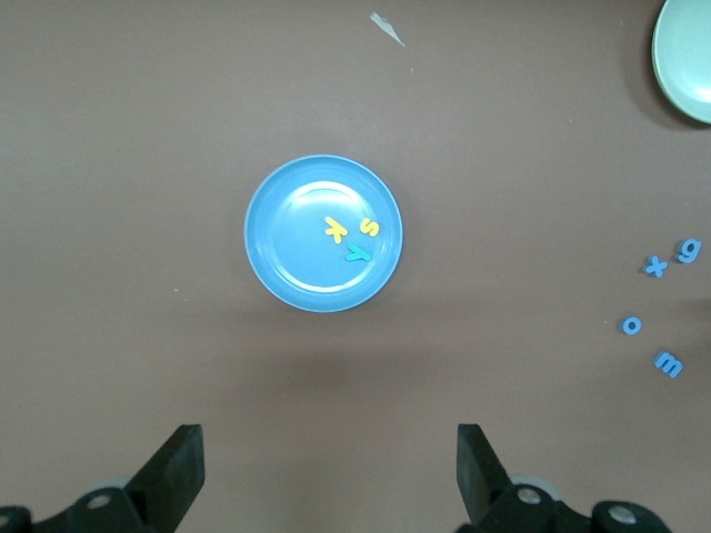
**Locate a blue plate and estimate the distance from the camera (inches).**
(289, 245), 21.8 inches

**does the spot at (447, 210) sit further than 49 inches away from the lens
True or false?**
false

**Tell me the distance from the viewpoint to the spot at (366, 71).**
21.1 inches

